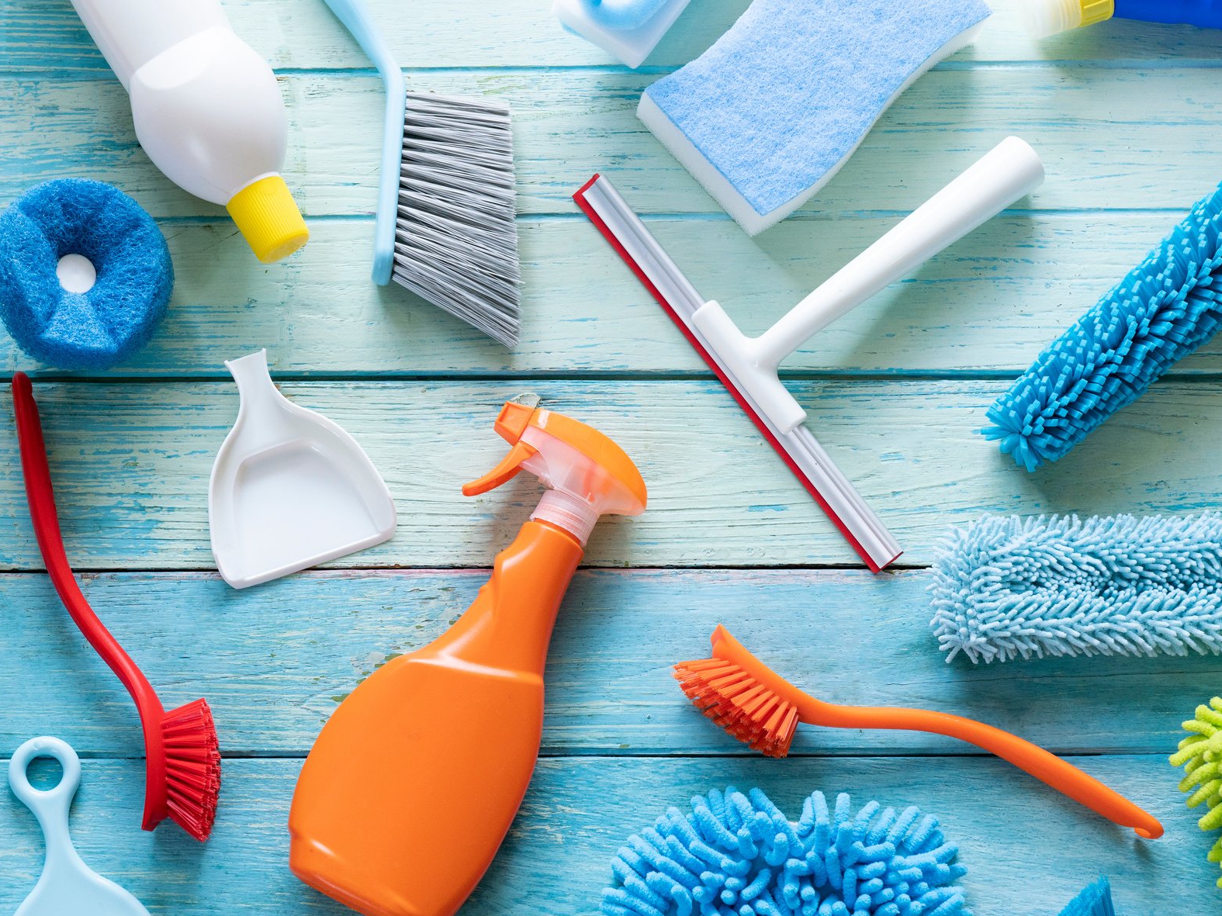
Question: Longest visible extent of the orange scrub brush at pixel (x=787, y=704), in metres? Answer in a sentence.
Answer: The length of the orange scrub brush at pixel (x=787, y=704) is about 0.251 metres.

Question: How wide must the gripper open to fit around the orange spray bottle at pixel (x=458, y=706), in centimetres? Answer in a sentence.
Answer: The physical width of the orange spray bottle at pixel (x=458, y=706) comes out to 8.7 centimetres.

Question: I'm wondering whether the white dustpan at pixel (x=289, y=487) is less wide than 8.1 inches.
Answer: yes

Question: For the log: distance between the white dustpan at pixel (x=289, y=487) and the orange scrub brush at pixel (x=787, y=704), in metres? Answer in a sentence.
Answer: The direct distance between the white dustpan at pixel (x=289, y=487) and the orange scrub brush at pixel (x=787, y=704) works out to 0.275 metres.

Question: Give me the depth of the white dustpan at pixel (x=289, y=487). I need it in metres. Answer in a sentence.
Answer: From where the picture was taken, the white dustpan at pixel (x=289, y=487) is about 0.779 metres away.

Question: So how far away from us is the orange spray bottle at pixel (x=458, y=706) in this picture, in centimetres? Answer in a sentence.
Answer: The orange spray bottle at pixel (x=458, y=706) is at a depth of 72.1 centimetres.

